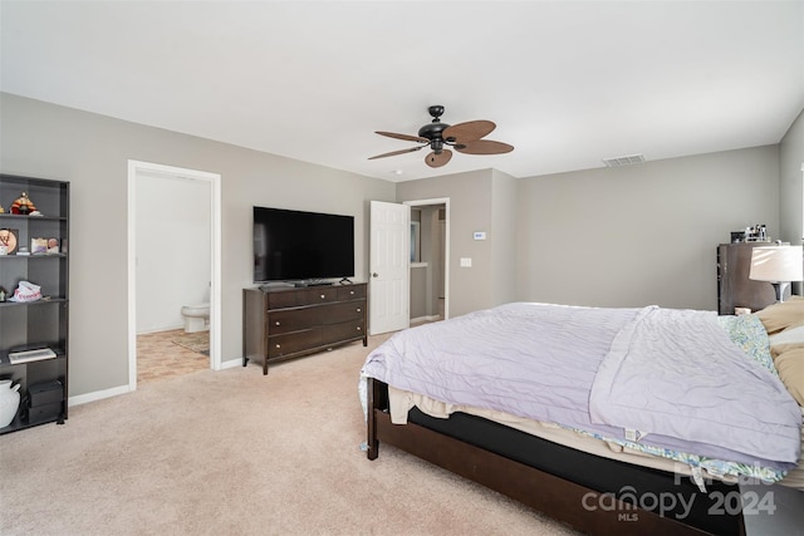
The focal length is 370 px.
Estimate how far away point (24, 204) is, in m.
2.730
